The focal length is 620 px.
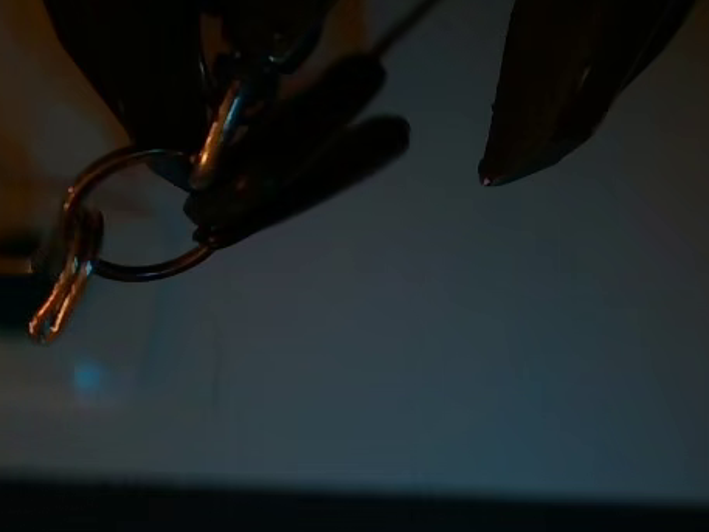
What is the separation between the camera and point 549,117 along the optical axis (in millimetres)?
90

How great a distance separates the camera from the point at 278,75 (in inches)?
3.81

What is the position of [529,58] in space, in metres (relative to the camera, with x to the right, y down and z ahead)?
(0.026, -0.031, 0.093)

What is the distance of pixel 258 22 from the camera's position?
9.0cm

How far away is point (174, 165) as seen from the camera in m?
0.093

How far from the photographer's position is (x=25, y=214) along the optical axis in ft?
0.415

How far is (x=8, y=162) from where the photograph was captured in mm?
123

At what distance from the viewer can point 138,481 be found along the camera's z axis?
0.522 feet

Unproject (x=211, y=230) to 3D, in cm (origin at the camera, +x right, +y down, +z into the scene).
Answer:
(-2.4, -0.6, 10.3)

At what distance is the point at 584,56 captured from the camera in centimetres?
8.1

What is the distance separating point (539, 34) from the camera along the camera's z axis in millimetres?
89
